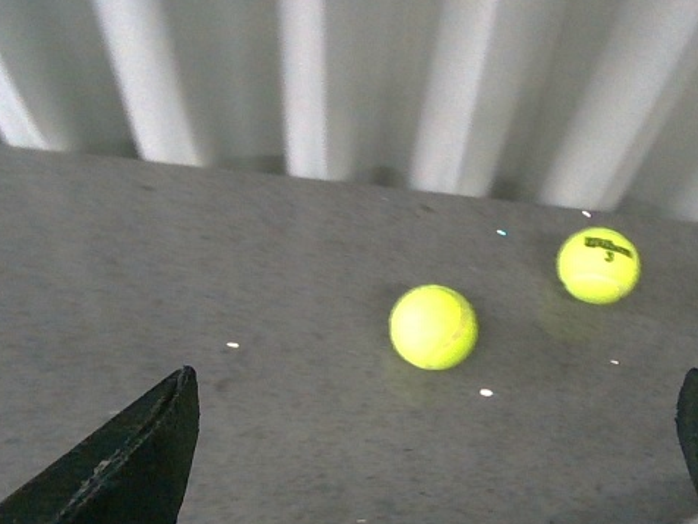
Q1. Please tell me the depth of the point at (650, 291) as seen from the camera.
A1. approx. 541 millimeters

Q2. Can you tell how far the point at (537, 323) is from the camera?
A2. approx. 505 millimeters

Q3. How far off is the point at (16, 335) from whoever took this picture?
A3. approx. 461 millimeters

